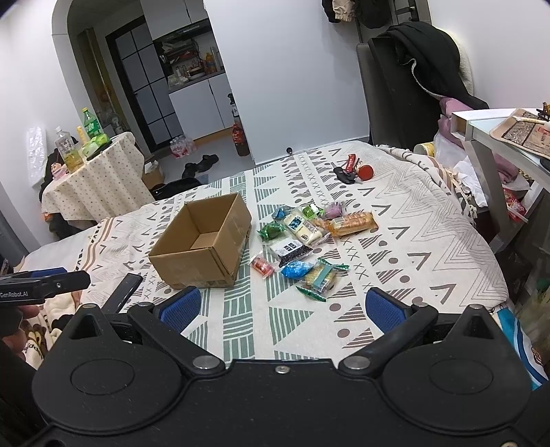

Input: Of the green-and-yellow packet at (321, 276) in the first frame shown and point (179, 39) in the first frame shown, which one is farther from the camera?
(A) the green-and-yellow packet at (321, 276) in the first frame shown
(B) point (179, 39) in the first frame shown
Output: B
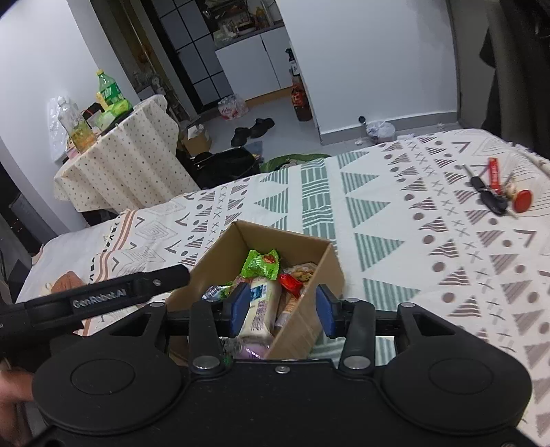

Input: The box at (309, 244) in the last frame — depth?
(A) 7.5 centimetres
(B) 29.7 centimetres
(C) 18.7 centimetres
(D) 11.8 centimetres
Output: B
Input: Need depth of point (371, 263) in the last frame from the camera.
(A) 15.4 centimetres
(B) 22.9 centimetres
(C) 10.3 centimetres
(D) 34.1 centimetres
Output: D
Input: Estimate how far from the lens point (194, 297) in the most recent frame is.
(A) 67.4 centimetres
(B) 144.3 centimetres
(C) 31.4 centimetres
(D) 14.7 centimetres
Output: C
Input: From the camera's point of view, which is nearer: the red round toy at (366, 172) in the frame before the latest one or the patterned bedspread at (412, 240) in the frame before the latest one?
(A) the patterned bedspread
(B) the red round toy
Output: A
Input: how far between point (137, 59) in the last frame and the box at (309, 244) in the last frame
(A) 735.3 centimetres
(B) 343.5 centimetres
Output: B
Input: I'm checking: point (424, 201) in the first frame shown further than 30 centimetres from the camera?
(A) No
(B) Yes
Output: B
